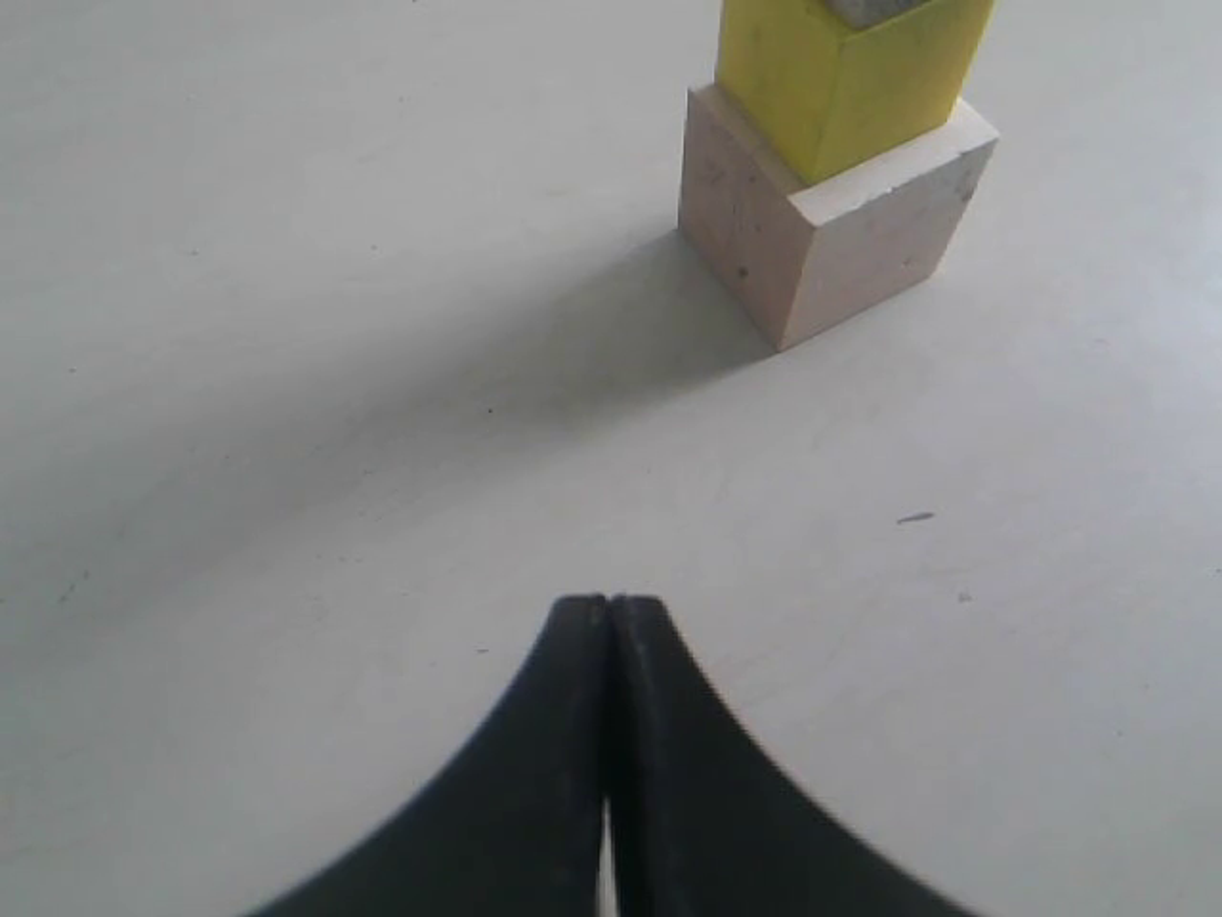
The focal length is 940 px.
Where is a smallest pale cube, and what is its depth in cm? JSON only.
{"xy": [812, 256], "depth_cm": 32.9}
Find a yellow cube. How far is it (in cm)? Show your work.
Location: (837, 94)
Opposite edges: (728, 91), (957, 91)
Size in pixels = 957 - 728 = 229 px
Physical size ~ 7.7 cm
Depth = focal length * physical size / size in pixels = 940 * 7.7 / 229 = 31.6 cm
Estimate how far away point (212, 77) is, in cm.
46.0
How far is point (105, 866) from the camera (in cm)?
29.3
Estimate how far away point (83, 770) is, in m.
0.307
